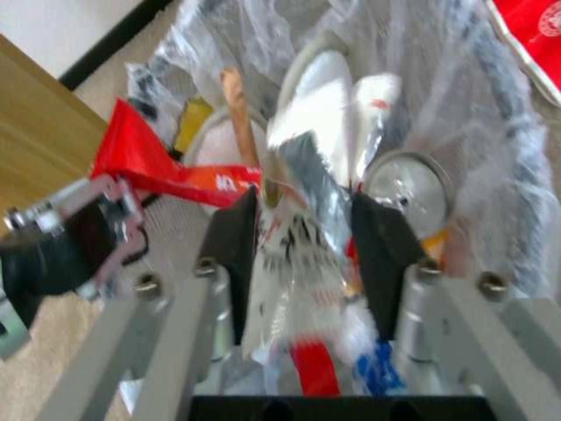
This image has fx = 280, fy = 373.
Operator: Which one's nearer, pixel [523, 45] or pixel [29, 382]? Answer in JSON.
Robot: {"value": "pixel [523, 45]"}
Operator: What's the straight distance from pixel [29, 382] over to pixel [523, 45]? Give it in cm. Answer in JSON.
Robot: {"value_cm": 106.4}
Operator: From the camera's point of view, which is nearer: pixel [4, 95] or pixel [47, 25]? Answer in JSON.
Robot: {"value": "pixel [4, 95]"}
